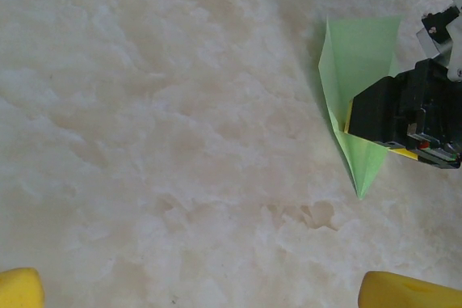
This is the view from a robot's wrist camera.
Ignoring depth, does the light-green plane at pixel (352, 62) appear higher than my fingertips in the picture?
Yes.
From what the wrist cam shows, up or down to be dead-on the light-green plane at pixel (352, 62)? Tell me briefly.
Nudge it up.
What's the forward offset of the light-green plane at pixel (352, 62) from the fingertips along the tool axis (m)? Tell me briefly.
Close to 0.297 m.
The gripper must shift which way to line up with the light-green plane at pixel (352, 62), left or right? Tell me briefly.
From what I can see, right.
